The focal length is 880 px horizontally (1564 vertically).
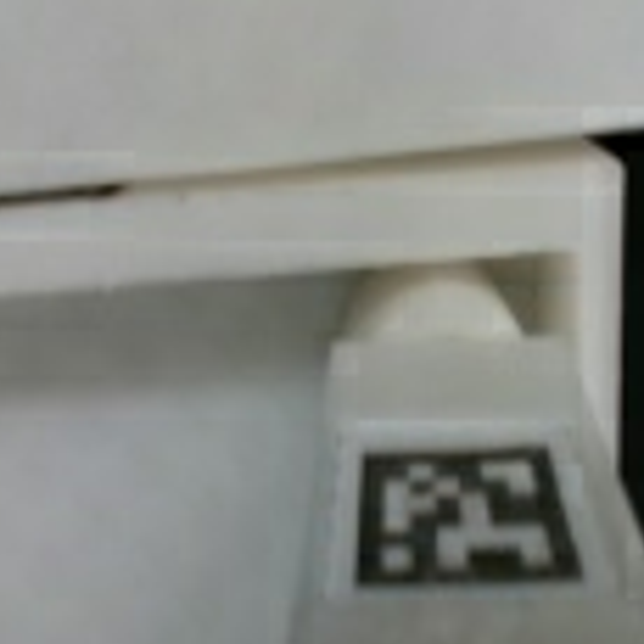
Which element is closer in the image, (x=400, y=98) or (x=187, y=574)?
(x=400, y=98)

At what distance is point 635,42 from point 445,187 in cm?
2.8

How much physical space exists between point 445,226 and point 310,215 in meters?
0.019

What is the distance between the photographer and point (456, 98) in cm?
11.9

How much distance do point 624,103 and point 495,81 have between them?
0.059 feet

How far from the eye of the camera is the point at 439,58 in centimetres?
11.8

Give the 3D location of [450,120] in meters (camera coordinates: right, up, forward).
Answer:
(0.017, 0.015, 0.119)

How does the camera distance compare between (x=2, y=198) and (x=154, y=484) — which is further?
(x=154, y=484)

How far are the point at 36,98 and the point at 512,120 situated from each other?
0.063 meters

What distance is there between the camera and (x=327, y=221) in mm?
124

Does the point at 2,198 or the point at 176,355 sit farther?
the point at 176,355

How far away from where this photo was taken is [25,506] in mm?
156

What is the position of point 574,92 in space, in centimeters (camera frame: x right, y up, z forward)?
(3.4, 1.8, 11.8)

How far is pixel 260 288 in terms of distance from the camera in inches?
5.94

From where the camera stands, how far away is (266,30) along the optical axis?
11.8 centimetres

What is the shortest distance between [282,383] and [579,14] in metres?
0.062

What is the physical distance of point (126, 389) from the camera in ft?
0.503

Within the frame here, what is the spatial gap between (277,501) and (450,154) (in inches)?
2.02

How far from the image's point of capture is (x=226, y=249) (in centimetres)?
12.5

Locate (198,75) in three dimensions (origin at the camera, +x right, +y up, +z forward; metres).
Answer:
(-0.016, 0.018, 0.119)

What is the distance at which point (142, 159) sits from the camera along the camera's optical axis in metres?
0.121
